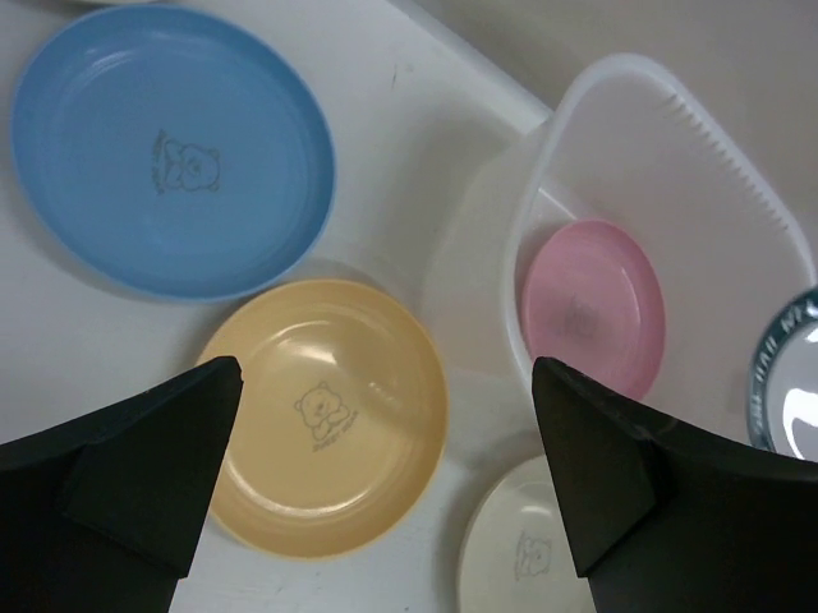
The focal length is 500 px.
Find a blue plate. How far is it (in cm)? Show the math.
Position in the image: (173, 147)
Endpoints: (74, 251), (272, 52)
Apparent span = √((272 - 74)² + (251 - 52)²) = 281 px
Real span ≈ 19.3 cm
Distance = focal length × real span / apparent span = 500 × 19.3 / 281 = 34.3 cm
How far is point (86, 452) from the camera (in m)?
0.078
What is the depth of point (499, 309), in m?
0.292
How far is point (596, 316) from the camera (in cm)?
51.9
